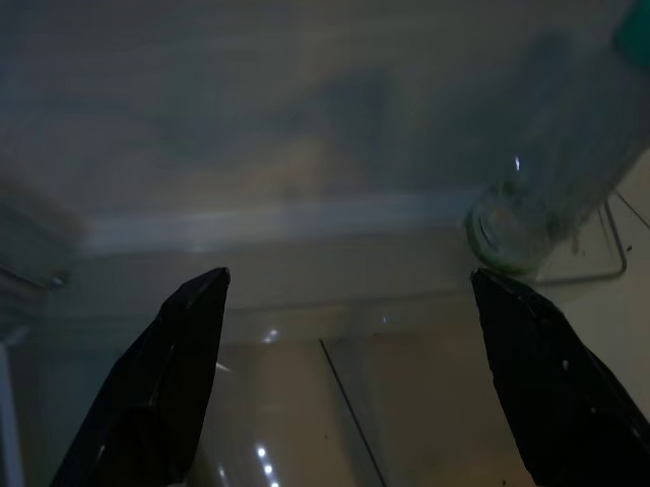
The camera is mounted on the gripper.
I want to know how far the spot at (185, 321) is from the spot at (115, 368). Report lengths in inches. About 0.6 inches, straight-line.
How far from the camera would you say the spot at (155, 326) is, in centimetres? 8.0 centimetres, roughly.
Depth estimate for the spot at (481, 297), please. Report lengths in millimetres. Around 104 millimetres.
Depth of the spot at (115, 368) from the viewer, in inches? It's 2.8 inches away.
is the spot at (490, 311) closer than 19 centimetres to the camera yes
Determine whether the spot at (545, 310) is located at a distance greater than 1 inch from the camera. yes
